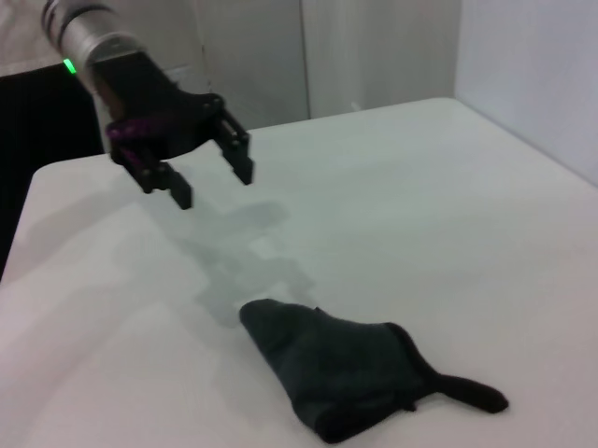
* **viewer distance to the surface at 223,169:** 67.8 centimetres
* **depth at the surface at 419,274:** 48.4 centimetres
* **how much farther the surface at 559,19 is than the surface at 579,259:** 9.4 centimetres
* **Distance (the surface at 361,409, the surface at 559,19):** 45.3 centimetres
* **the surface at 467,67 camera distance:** 77.1 centimetres
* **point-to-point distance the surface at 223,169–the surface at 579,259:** 39.5 centimetres
